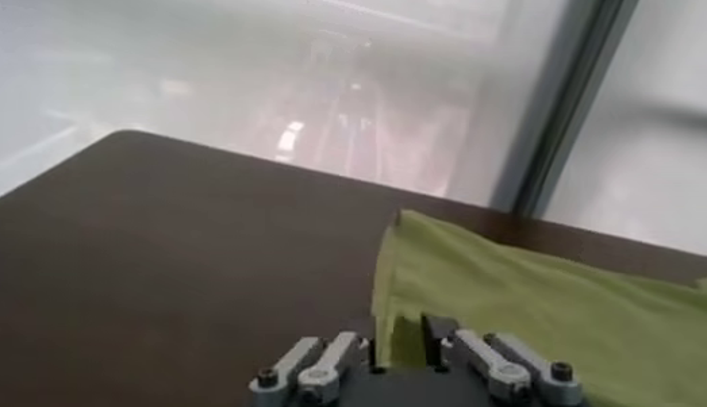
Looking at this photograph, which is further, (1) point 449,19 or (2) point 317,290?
(1) point 449,19

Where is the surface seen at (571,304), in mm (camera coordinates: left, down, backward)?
(-189, 88, -369)

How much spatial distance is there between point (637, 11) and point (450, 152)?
31.7 centimetres

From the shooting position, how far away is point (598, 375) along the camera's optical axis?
30.0 cm

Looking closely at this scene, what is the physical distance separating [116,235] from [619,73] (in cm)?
66.8

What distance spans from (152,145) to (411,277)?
0.319 metres

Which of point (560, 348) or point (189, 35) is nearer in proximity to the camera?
point (560, 348)

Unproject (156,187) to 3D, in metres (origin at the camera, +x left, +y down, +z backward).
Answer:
(0.179, -0.014, -0.418)

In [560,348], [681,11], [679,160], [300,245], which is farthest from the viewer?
[679,160]

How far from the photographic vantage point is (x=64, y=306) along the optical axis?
0.278 metres

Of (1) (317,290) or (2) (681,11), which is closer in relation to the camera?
(1) (317,290)

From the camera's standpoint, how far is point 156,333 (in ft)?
0.889

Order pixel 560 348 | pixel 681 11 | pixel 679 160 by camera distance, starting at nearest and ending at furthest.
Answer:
pixel 560 348 < pixel 681 11 < pixel 679 160

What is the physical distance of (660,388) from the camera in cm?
29.9

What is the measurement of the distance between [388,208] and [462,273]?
0.115 m

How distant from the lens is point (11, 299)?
0.276 m

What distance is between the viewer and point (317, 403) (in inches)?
5.65

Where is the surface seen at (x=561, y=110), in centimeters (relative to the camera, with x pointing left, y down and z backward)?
(-30.8, -13.8, -64.0)

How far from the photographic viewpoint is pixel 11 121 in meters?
0.652

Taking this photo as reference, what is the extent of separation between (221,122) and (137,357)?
1.504 feet

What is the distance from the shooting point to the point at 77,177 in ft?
1.339

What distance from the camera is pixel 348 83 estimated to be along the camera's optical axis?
637 mm

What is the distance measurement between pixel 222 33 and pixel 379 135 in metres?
0.253
